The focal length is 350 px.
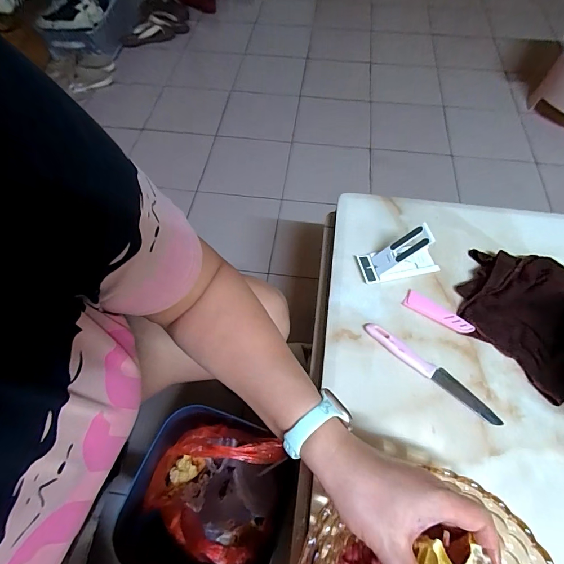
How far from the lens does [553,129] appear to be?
1340 mm

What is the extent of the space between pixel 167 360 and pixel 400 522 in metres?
0.31

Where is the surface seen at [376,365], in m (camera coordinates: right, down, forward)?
(0.126, 0.112, 0.462)

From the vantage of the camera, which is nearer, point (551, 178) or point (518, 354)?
point (518, 354)

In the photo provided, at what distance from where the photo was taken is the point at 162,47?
5.365 feet

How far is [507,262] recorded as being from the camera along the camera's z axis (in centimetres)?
51.8

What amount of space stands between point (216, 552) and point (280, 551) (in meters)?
0.31

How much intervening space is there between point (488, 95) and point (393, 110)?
38.4 cm

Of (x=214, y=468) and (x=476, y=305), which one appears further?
(x=214, y=468)

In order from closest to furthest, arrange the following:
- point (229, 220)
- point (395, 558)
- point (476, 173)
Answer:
point (395, 558)
point (229, 220)
point (476, 173)

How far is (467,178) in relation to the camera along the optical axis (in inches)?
52.51

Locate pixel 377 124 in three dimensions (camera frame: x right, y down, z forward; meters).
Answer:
(0.409, -0.674, 1.484)

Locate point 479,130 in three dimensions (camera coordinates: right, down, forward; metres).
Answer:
(0.753, -0.576, 1.326)

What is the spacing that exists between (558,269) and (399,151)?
37.08 inches

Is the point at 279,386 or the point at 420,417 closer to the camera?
the point at 279,386

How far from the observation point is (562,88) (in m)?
1.30

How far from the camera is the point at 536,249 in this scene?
0.56 m

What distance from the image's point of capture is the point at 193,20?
1671 millimetres

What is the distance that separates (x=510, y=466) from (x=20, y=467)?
0.48 meters

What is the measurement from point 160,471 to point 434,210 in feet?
2.04

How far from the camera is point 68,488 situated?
0.805 ft

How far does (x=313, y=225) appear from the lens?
1.09 metres

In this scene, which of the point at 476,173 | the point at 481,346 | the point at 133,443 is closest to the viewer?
the point at 481,346
